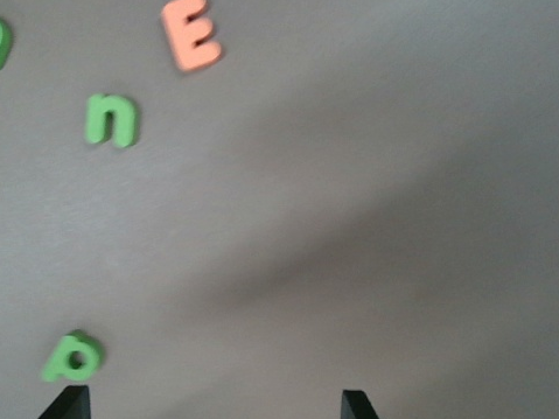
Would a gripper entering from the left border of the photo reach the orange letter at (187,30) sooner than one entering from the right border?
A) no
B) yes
B
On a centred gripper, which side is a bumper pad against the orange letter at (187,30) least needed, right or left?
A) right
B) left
A
